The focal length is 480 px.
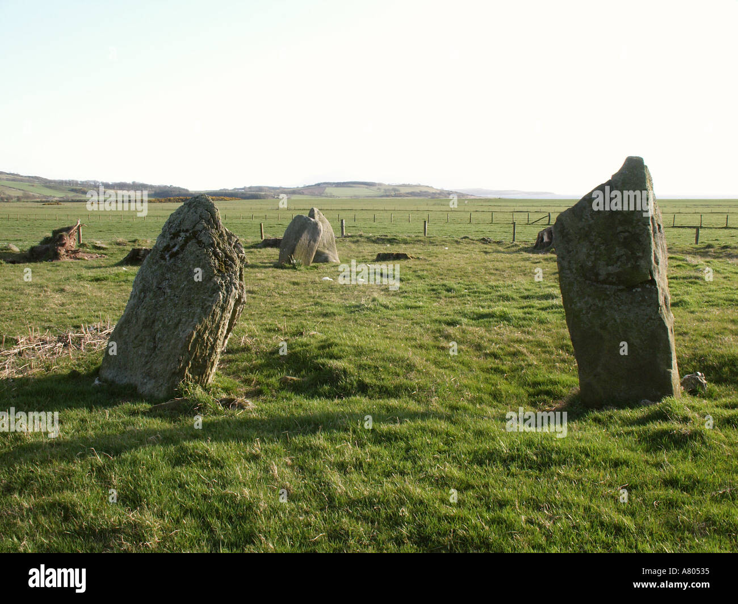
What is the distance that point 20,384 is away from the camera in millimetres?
7836

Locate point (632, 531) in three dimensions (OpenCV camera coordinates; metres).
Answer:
(2.21, 1.93, 4.00)

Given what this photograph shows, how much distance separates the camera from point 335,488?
477 cm

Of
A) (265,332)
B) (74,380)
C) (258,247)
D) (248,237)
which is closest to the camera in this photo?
(74,380)

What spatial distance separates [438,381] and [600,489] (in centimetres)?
379

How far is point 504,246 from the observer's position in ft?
97.1

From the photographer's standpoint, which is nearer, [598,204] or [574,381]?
[598,204]

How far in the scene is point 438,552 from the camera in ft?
12.6

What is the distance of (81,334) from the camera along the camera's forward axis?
33.4ft

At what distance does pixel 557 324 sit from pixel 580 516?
797cm

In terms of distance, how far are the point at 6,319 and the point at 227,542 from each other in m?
11.4

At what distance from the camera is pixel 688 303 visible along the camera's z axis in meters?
13.1

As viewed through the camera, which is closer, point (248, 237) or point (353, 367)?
point (353, 367)

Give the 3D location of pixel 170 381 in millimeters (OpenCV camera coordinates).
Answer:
(-3099, 1238, 7422)

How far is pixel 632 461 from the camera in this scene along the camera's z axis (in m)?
5.14

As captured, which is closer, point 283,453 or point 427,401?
point 283,453

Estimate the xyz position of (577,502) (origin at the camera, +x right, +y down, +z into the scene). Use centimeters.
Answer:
(193, 186, 442)

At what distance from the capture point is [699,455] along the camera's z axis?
5270 millimetres

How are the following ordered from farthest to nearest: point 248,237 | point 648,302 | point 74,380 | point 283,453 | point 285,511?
point 248,237 > point 74,380 > point 648,302 > point 283,453 > point 285,511

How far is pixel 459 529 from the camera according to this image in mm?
4055

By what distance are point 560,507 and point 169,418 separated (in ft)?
16.8

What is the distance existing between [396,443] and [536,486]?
1.70 m

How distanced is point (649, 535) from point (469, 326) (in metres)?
7.83
